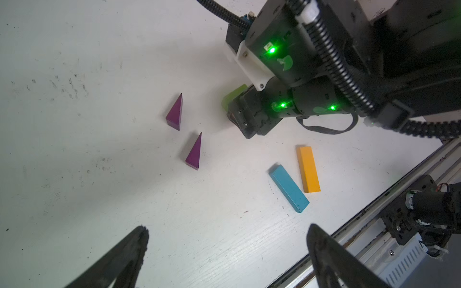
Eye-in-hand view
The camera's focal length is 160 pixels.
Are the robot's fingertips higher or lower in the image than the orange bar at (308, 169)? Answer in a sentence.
In the image, the robot's fingertips appear lower than the orange bar at (308, 169).
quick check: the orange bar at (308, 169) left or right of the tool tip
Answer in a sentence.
In the photo, the orange bar at (308, 169) is found to the right of the gripper.
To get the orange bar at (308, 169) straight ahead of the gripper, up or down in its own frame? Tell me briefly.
You'd move down.
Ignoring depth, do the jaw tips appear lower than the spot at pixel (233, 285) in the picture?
No.
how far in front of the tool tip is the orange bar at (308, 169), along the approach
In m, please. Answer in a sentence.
The approach depth from the fingertips to the orange bar at (308, 169) is about 0.216 meters.
